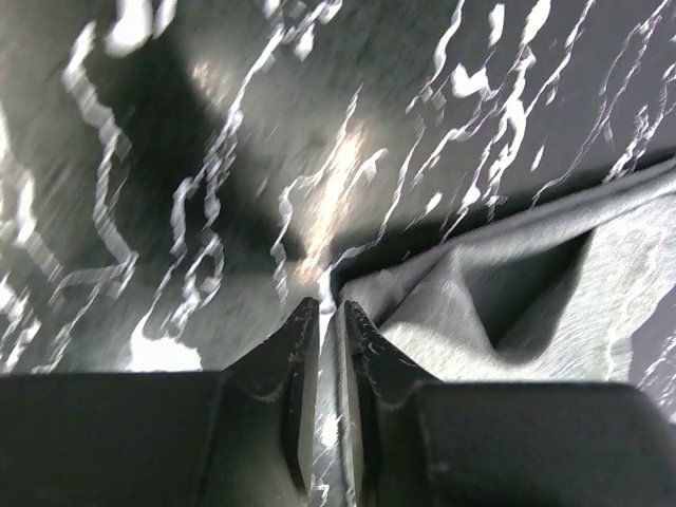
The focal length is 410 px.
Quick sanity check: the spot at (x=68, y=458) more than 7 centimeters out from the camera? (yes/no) no
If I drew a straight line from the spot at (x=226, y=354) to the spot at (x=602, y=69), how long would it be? about 20.4 centimeters
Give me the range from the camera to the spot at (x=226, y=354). about 16.4 centimeters
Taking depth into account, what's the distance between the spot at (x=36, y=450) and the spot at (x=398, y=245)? about 15.6 centimeters
